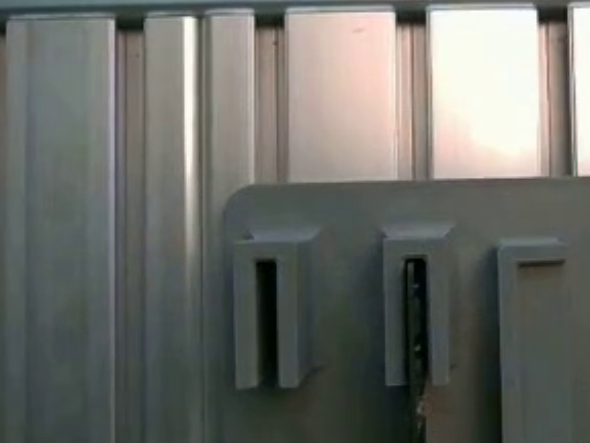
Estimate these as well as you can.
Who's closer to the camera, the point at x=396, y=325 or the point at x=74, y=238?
The point at x=396, y=325
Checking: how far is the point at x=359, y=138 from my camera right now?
Approximately 22.3 centimetres
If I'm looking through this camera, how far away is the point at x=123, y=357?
Approximately 23.4 centimetres
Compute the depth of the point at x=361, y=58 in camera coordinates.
Approximately 22.3 centimetres
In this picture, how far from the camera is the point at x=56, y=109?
Approximately 23.7 centimetres
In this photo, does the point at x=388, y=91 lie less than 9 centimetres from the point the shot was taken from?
No
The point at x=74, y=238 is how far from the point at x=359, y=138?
Approximately 8.3 centimetres
